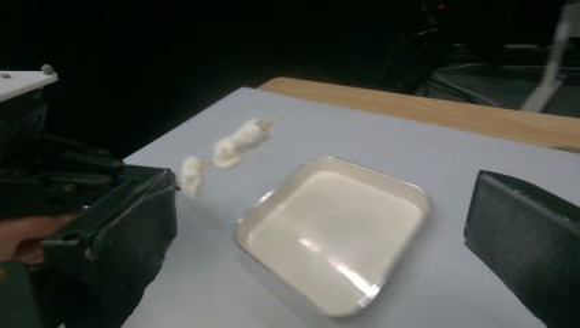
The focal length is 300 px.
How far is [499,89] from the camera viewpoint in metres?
1.516

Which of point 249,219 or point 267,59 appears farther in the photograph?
point 267,59

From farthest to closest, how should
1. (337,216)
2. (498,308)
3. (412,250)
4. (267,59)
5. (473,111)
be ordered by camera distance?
(267,59)
(473,111)
(337,216)
(412,250)
(498,308)

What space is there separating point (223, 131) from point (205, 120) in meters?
0.077

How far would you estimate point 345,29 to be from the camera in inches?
57.99

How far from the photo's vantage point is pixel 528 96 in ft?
4.619

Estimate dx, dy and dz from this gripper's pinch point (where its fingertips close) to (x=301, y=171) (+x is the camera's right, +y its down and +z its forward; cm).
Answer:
(0.5, 0.3, 23.6)

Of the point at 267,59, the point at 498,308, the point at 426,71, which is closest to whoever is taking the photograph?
the point at 498,308

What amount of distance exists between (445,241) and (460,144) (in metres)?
0.140

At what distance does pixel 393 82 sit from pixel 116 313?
5.586ft

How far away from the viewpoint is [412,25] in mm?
1528

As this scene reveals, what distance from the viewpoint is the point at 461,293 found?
21.6 centimetres

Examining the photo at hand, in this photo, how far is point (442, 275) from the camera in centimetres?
22.9

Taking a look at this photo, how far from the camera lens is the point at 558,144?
0.321 meters

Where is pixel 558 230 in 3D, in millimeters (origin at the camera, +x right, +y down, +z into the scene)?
(58, 14, 64)

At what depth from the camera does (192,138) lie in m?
0.523

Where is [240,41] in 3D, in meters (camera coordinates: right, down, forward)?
(-0.211, -0.521, 1.265)

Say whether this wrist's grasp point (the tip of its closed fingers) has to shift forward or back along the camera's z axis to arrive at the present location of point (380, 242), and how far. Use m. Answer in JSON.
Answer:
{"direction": "forward", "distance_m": 0.151}

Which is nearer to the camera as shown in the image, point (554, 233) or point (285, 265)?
point (554, 233)

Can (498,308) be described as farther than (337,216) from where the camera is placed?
No

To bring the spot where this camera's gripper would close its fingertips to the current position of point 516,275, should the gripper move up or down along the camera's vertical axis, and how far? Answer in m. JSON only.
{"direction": "down", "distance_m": 0.022}

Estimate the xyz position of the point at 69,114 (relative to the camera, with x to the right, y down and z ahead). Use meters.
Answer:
(-0.683, -0.154, 0.914)

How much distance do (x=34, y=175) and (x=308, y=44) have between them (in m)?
1.524

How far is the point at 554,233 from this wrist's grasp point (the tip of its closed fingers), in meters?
0.069

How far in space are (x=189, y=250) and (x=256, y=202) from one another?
0.089 metres

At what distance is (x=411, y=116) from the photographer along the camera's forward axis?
439 mm

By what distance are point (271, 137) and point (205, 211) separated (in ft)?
0.513
